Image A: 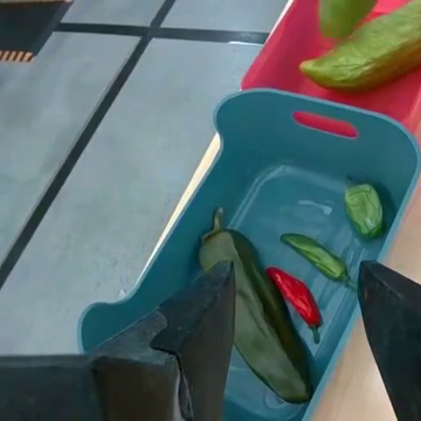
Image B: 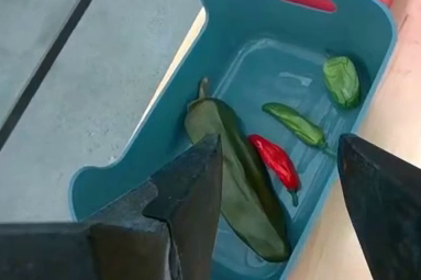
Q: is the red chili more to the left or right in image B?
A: Right
